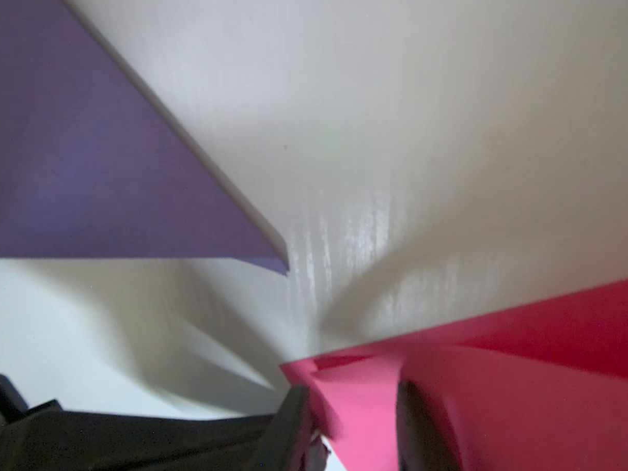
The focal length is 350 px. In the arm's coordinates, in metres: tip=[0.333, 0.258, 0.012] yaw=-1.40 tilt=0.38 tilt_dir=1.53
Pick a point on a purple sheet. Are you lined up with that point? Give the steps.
Purple sheet: pixel (60, 146)
Spot straight below the gripper: (354, 395)
Gap right in the image ≈ -0.085 m
Gap up in the image ≈ 0.062 m
Image right, in the arm's axes = (cos(yaw), sin(yaw)) = (cos(-1.40), sin(-1.40)) = (0.170, -0.985)
Image up, in the arm's axes = (-sin(yaw), cos(yaw)) = (0.985, 0.170)
Move = gap right · image right + gap up · image up = -0.085 · (0.170, -0.985) + 0.062 · (0.985, 0.170) = (0.047, 0.094) m
New position = tip + move = (0.333, 0.258) + (0.047, 0.094) = (0.380, 0.352) m
Length of the move = √(0.047² + 0.094²) = 0.105 m
Lined up (within 0.02 m)? 0.105 ≥ 0.02, so no
